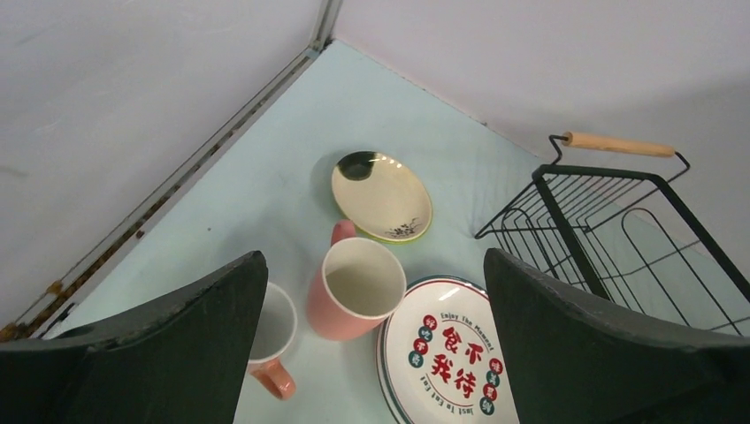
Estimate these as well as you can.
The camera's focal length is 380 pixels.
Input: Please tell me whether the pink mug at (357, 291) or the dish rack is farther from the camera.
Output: dish rack
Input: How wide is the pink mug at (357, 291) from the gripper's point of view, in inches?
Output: 3.2
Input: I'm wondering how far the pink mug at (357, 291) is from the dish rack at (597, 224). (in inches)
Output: 21.7
